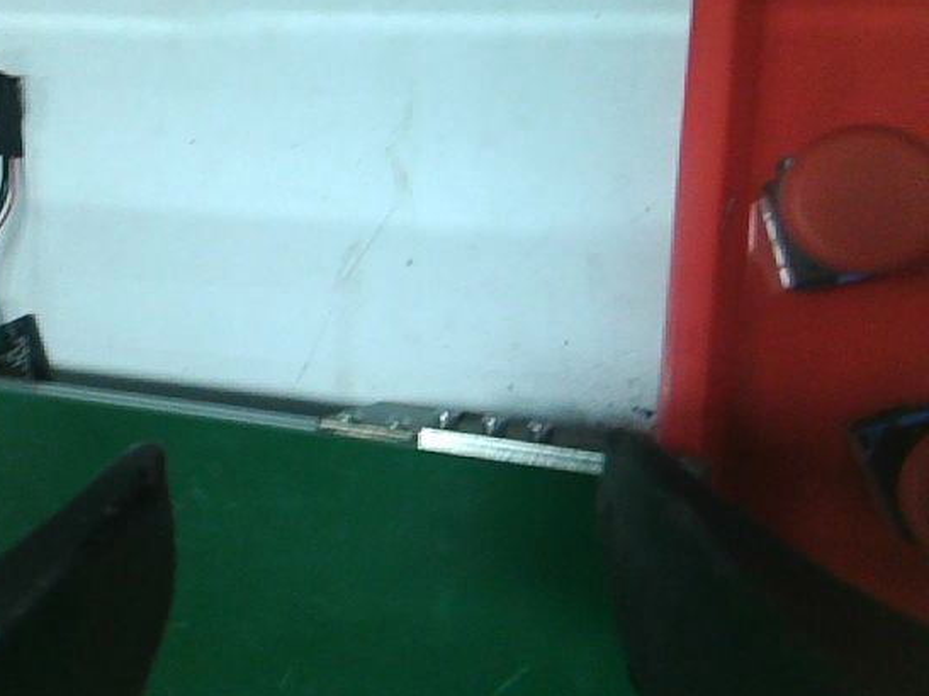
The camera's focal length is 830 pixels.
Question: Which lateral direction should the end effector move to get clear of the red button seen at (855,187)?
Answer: left

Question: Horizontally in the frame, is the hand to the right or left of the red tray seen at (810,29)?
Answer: left

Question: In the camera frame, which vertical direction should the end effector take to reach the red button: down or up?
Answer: up

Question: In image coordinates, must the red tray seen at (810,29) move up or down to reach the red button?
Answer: down

